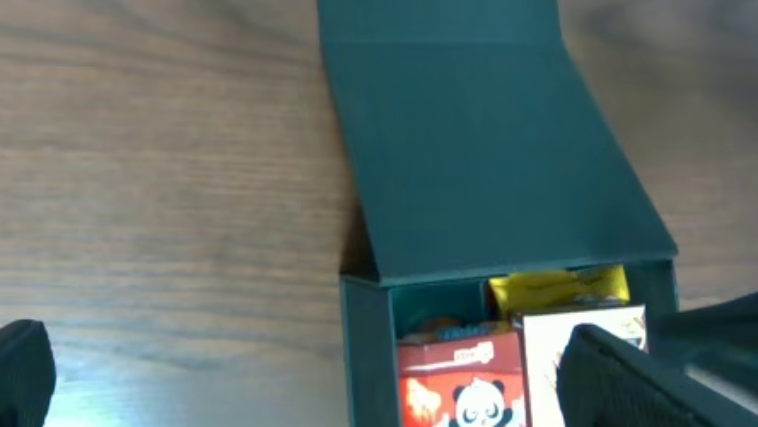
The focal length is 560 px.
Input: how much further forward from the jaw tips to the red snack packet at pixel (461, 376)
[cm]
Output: 14.4 cm in the pointing direction.
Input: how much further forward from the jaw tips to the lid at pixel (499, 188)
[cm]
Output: 23.5 cm in the pointing direction.
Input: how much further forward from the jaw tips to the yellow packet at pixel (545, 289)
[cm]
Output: 20.7 cm in the pointing direction.
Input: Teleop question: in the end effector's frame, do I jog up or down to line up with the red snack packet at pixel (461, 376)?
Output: You'd move down.
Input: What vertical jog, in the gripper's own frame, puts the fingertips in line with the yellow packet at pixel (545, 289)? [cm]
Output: You'd move 15.8 cm down.
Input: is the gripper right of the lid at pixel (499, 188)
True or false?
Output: false
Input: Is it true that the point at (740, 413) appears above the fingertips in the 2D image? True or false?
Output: False.
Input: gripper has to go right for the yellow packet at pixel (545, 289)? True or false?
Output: true
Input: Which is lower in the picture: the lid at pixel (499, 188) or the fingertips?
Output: In the picture, the fingertips appear lower than the lid at pixel (499, 188).
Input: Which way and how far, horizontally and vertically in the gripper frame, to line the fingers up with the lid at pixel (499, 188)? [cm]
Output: You'd move 12.6 cm right and 10.1 cm down.
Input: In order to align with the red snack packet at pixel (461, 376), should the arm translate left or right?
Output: Going by the photo, right.
